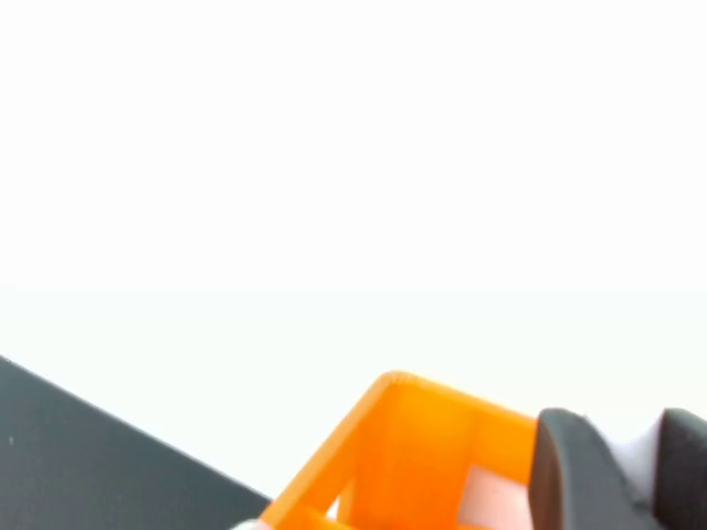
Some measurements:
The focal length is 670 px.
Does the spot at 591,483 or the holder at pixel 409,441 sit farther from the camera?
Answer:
The holder at pixel 409,441
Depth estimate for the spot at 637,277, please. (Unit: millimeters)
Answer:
231 millimeters
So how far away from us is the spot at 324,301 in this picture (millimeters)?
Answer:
296 millimeters
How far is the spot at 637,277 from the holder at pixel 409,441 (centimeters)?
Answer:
10.3 centimeters
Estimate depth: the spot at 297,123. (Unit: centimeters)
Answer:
26.8 centimeters
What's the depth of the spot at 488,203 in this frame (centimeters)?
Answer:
24.5 centimeters
